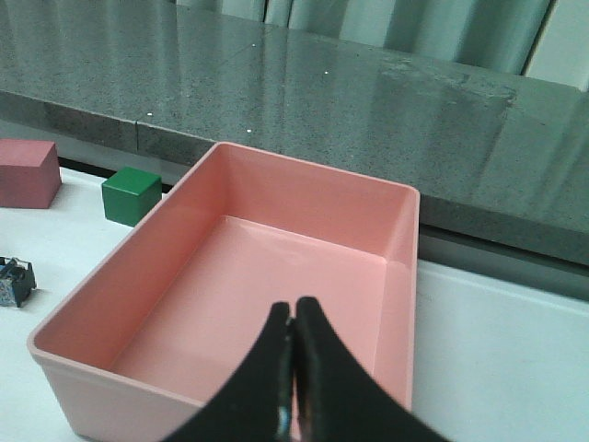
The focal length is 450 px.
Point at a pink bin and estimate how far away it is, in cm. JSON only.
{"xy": [259, 227], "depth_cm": 56.7}
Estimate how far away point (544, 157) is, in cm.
65.4
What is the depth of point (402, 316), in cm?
37.4
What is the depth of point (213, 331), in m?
0.42
